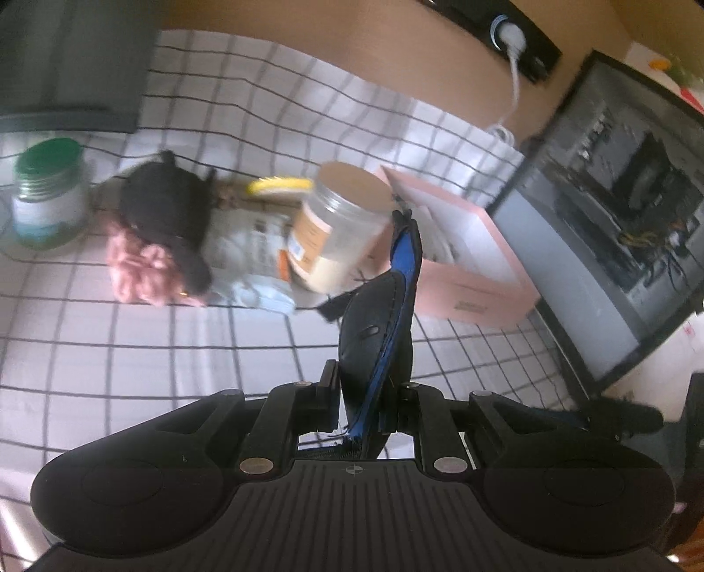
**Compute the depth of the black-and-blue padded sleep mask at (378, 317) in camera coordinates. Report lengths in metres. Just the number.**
0.119

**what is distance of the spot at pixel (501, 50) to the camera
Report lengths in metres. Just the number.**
0.331

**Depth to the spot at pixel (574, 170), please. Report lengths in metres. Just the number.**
0.383

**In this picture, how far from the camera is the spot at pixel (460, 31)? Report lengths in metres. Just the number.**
0.336

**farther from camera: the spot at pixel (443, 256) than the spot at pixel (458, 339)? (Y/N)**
Y.

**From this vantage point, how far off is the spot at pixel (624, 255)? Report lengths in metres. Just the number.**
0.322

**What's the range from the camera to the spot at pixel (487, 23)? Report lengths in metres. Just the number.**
0.312

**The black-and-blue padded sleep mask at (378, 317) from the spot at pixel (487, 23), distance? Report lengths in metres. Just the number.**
0.463

